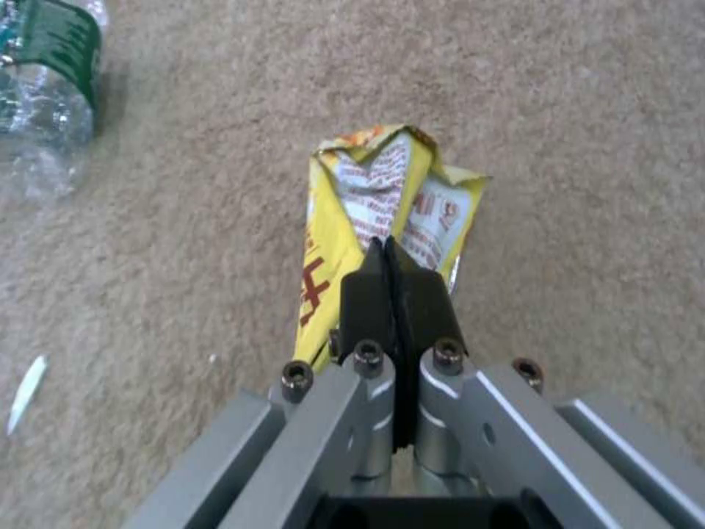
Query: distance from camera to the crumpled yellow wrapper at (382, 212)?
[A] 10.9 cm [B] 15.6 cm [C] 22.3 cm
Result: [B] 15.6 cm
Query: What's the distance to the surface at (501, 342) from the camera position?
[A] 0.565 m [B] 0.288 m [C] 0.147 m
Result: [C] 0.147 m
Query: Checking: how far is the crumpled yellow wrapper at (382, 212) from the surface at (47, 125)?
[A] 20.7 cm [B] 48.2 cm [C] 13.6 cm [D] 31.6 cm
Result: [A] 20.7 cm
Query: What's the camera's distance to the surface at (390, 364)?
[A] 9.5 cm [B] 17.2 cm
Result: [A] 9.5 cm
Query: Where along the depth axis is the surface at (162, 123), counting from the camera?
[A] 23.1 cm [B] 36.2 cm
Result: [A] 23.1 cm
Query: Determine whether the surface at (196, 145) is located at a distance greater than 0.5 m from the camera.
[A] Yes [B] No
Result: [B] No
